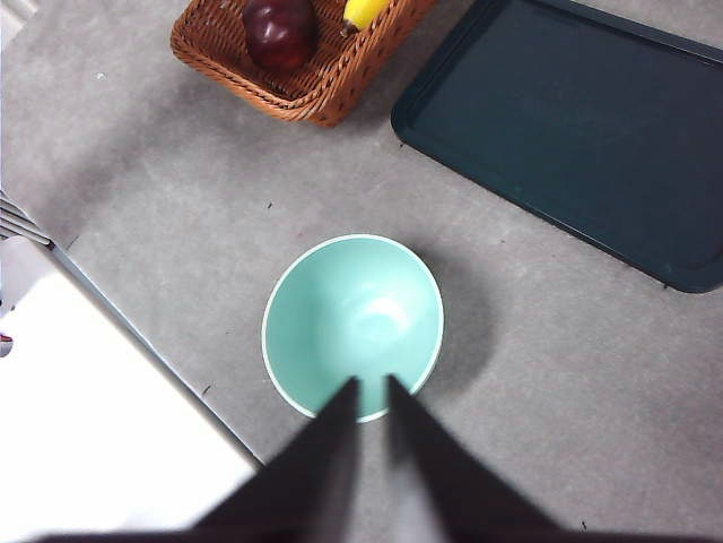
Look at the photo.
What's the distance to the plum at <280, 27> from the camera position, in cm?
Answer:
42.3 cm
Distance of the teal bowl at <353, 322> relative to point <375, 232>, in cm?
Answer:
7.5 cm
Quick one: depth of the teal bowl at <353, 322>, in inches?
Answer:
14.4 in
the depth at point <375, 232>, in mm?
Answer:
394 mm
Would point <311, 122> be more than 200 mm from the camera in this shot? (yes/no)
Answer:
yes
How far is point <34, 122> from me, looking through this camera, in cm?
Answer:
57.1 cm
